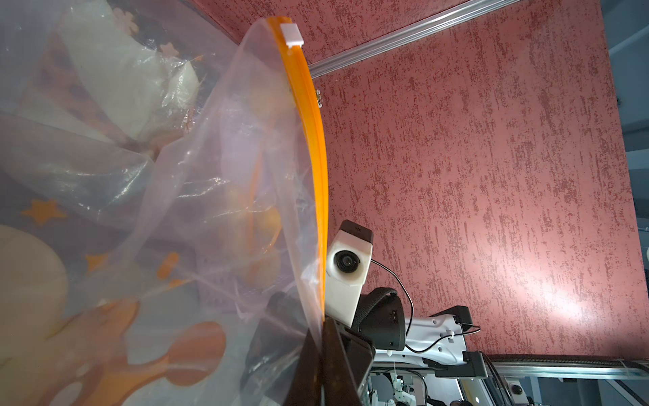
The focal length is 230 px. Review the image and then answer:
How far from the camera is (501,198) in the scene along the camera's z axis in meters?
0.704

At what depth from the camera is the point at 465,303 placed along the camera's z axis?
0.753 meters

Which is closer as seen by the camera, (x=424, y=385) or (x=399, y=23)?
(x=399, y=23)

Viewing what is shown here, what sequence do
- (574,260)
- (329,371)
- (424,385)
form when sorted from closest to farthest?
(329,371) → (574,260) → (424,385)

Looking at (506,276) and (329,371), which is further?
(506,276)

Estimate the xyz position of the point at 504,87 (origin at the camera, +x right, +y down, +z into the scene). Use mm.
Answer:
(548, -323, 684)

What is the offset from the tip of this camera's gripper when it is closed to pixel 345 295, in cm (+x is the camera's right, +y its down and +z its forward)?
(1.9, 2.3, 9.6)

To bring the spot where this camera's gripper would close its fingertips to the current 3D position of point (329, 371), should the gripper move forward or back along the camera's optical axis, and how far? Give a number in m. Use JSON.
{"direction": "back", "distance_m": 0.027}

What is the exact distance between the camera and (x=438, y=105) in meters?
0.737

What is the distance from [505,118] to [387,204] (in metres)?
0.423

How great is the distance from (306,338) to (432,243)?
2.584 feet

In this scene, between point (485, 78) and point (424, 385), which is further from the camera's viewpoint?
point (424, 385)

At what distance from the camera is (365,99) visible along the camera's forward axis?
0.800 metres

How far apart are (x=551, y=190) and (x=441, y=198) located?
0.294 metres

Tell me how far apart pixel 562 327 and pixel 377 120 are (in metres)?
0.821

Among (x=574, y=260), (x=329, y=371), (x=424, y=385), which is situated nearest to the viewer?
(x=329, y=371)

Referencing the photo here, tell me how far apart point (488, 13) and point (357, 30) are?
395 millimetres

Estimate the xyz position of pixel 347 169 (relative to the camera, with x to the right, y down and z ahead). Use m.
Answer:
(0.091, -0.110, 0.834)

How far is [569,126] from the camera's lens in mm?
647

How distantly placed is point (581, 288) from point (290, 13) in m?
1.079

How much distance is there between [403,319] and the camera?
0.853ft

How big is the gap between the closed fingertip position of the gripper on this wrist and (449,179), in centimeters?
77.7

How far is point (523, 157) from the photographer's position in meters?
0.683

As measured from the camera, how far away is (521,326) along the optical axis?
0.712m

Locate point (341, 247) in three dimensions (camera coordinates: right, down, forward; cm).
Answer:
(1.5, 3.3, 17.9)

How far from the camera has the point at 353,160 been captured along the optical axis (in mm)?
825

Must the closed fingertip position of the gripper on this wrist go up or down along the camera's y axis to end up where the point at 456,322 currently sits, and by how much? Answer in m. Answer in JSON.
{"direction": "down", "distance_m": 0.136}
